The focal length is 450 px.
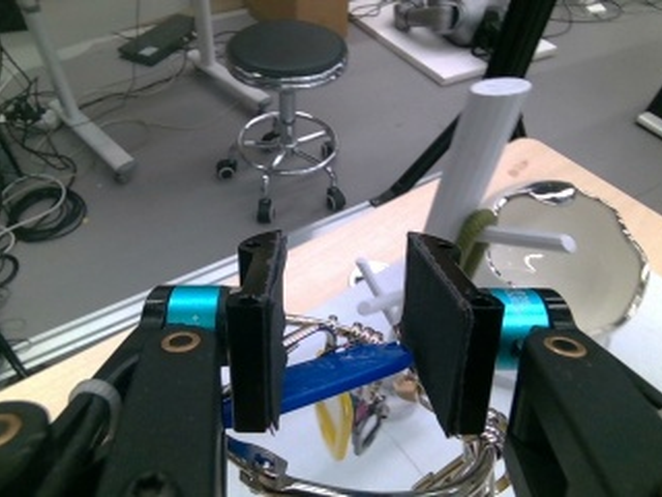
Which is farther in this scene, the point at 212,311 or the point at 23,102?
the point at 23,102

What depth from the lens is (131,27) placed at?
6.837ft

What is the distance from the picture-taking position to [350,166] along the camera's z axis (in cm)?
155.2

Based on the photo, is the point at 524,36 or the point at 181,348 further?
the point at 524,36

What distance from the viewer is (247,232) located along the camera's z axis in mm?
1322

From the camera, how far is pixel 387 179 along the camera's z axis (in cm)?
152.8

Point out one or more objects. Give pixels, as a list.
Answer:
- blue tag (334, 373)

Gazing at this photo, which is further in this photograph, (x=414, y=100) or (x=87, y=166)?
(x=414, y=100)

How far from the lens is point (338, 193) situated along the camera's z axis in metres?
1.39

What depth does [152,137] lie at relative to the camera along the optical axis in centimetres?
157.8

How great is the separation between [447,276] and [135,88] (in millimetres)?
1997

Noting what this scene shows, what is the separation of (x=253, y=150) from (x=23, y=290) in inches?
31.74

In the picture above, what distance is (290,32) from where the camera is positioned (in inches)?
46.61

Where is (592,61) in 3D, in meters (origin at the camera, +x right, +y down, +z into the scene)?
(1.224, -0.880, 2.176)

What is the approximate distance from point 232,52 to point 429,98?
1017 mm

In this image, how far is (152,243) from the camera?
4.164 ft

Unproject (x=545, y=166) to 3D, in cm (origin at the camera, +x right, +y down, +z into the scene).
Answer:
(26.8, -10.3, 58.0)

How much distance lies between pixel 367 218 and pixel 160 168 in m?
1.16
